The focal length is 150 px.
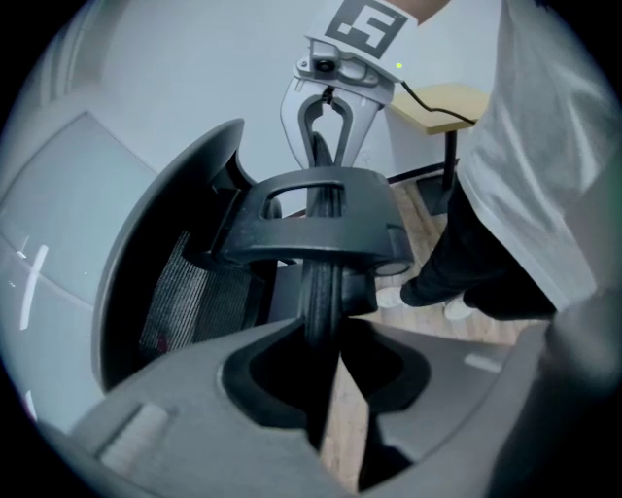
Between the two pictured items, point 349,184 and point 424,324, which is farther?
point 424,324

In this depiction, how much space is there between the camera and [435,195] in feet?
3.262

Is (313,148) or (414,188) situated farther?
(414,188)

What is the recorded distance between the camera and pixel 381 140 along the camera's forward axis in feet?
3.230

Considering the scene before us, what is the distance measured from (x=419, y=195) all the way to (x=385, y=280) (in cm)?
83.2

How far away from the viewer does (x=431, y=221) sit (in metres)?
0.966

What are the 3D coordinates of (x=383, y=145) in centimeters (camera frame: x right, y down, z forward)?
(58.2, -86.4, 101.5)

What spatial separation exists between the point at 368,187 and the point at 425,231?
1.185 meters

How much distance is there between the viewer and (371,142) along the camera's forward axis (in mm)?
1008

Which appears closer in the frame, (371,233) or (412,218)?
(371,233)

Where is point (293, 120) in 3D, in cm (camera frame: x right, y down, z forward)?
(-2.3, -14.1, 13.0)

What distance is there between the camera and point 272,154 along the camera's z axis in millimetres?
1031

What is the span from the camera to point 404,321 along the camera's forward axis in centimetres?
79.1

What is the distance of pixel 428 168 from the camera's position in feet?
3.601

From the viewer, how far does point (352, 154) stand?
0.149 m

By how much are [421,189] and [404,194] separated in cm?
15.9

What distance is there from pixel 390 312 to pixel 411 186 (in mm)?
1157
